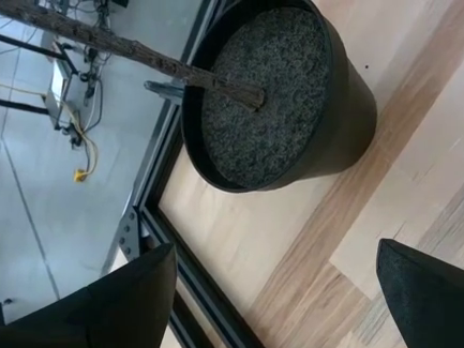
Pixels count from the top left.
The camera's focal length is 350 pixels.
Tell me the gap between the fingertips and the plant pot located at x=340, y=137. About 117 mm from the plant pot located at x=340, y=137.
